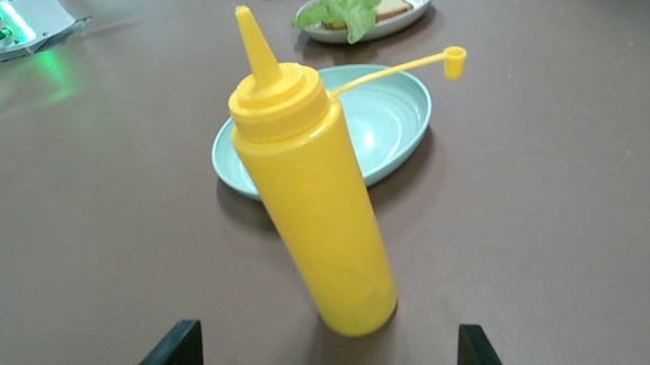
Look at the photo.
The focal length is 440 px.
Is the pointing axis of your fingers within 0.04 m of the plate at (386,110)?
No

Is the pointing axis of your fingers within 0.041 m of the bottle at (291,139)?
No

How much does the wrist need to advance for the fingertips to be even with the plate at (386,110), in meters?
Close to 0.259 m.

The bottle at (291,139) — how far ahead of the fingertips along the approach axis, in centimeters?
0.6 cm from the fingertips.

